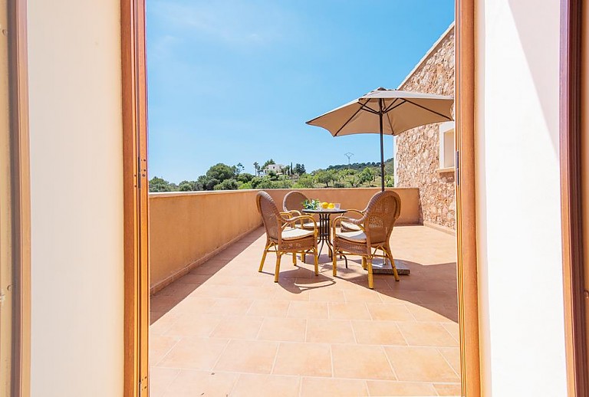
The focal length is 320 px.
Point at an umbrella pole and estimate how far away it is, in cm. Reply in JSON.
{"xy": [381, 145], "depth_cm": 473.6}
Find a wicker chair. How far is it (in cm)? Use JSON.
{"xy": [370, 233], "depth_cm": 388.9}
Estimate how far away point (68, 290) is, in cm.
174.0
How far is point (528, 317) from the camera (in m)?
1.741
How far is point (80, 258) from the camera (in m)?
1.787
